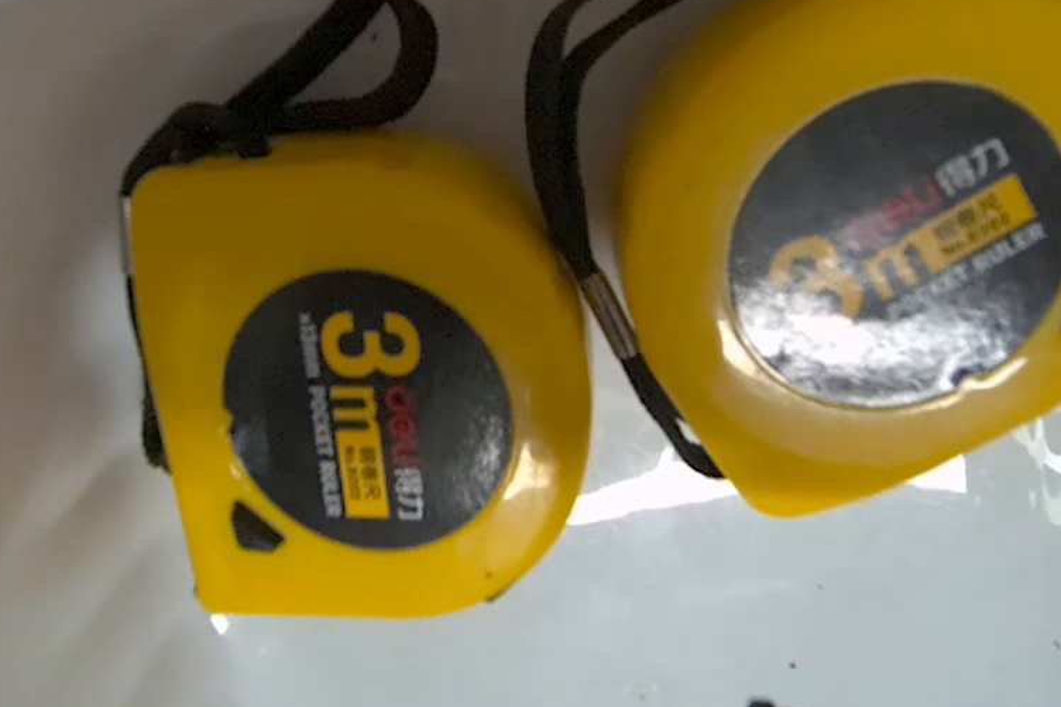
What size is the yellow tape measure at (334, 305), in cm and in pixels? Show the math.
True size ≈ 6.7 cm
Edge pixels: (251, 83), (448, 609)
Size in the image = sqrt((448 - 251)^2 + (609 - 83)^2) = 562 px
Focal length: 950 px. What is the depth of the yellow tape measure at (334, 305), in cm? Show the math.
Distance = focal length * true size / size in the image = 950 * 6.7 / 562 = 11.3 cm
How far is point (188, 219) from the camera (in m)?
0.110
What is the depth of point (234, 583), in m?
0.123
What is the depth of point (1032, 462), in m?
0.133
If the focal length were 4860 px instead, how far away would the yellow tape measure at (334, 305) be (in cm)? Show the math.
Distance = focal length * true size / size in the image = 4860 * 6.7 / 562 = 57.9 cm
